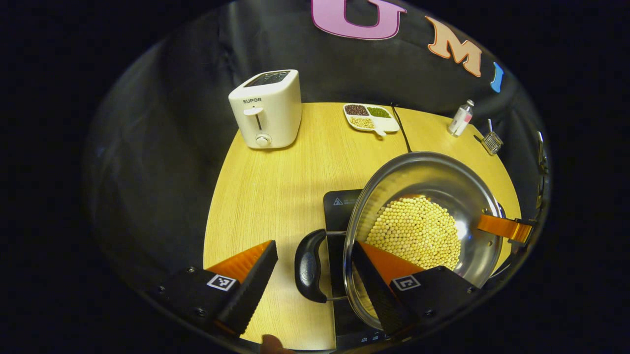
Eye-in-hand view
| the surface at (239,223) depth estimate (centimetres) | 24.4 |
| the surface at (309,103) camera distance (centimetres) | 50.2 |
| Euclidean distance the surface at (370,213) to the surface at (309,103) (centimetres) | 48.8 |
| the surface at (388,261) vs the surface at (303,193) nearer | surface at (388,261) |
